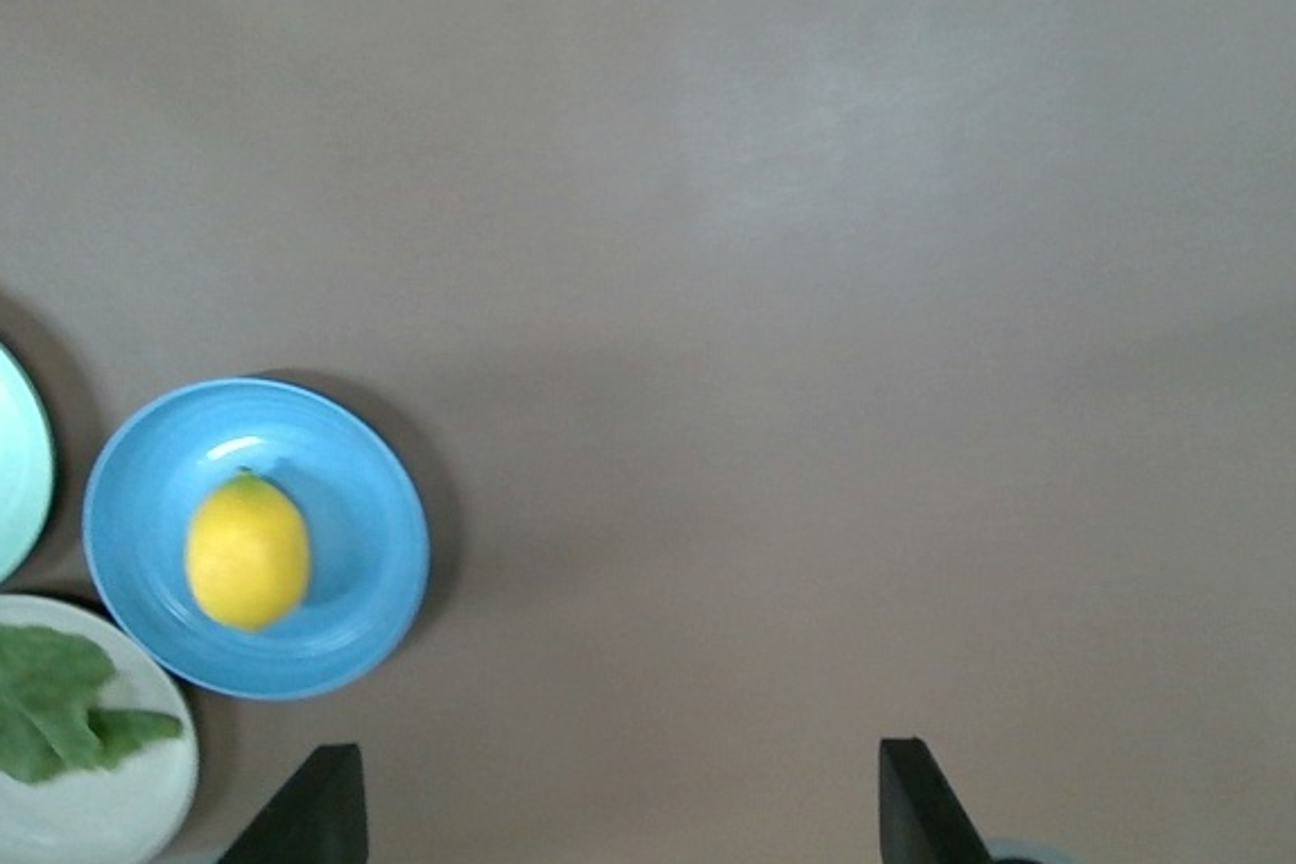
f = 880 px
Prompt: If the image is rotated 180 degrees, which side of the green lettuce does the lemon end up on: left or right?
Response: left

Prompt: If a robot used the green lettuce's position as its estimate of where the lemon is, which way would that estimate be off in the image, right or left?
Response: left

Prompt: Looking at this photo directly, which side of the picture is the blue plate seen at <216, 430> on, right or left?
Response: left

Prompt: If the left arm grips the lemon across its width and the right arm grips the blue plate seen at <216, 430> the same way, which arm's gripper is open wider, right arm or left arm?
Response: right arm

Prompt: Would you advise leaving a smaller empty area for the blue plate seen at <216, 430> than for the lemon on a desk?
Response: no

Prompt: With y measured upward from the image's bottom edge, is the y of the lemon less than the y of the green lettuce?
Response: no

